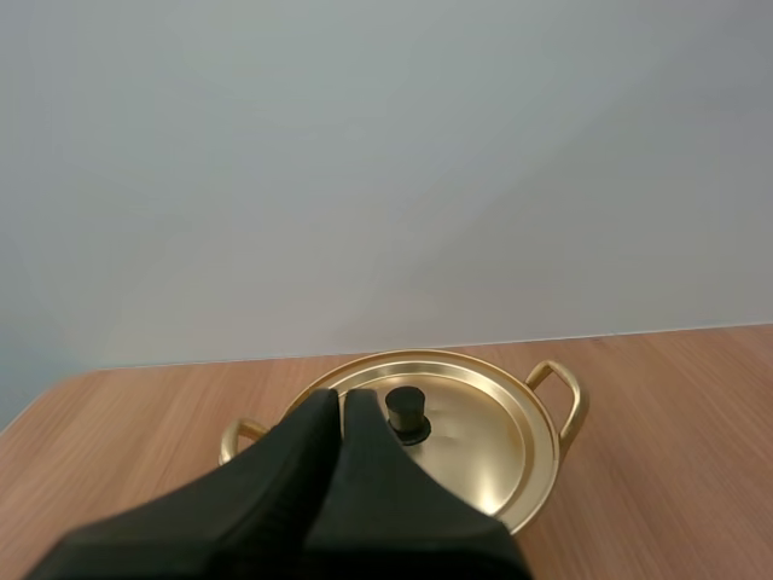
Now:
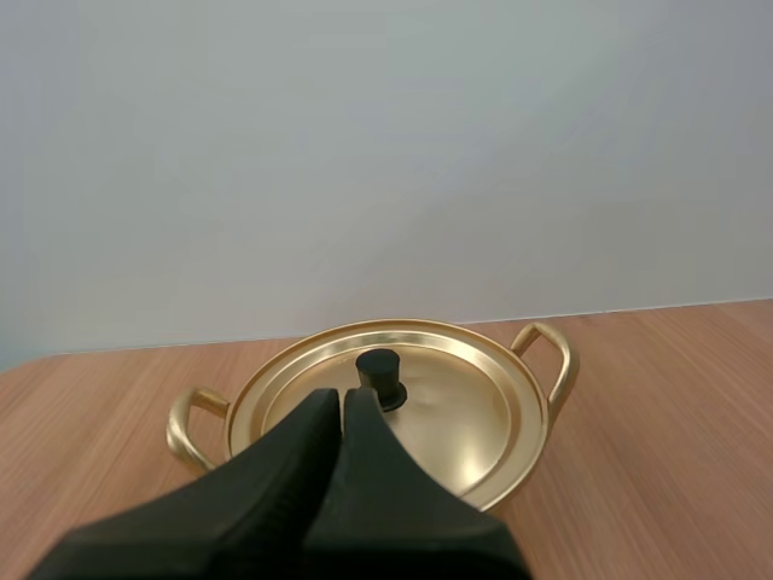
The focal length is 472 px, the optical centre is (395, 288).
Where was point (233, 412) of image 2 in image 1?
hidden
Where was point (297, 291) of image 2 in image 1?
[324, 314]
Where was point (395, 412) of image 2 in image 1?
[419, 445]
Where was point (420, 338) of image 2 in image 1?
[443, 369]
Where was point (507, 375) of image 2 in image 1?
[523, 410]
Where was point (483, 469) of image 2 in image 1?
[500, 500]
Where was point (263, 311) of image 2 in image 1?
[292, 332]
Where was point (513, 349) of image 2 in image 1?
[528, 383]
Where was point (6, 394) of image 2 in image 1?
[59, 408]
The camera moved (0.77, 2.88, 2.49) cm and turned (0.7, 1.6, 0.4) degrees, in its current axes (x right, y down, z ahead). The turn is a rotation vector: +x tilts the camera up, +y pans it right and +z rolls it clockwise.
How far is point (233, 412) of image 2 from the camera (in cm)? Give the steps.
Same point in image 1: hidden, so can't triangulate
Estimated depth ≈ 24.9 cm
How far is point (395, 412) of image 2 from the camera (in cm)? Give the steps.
Same point in image 1: (419, 445)
Lens distortion: small
Without the rotation = (419, 445) rotated by (-0.7, -1.6, -0.4) degrees = (407, 451)
Shift in y = 451 − 412 = 39 px
Pixels from centre = 451 − 288 = 163 px
Depth = (focal length × move down − pixels from centre × move ahead) / shift = (472 × 2.88 − 163 × 2.49) / 39 = (1359.36 − 405.87) / 39 = 953.49 / 39 = 24.4 cm
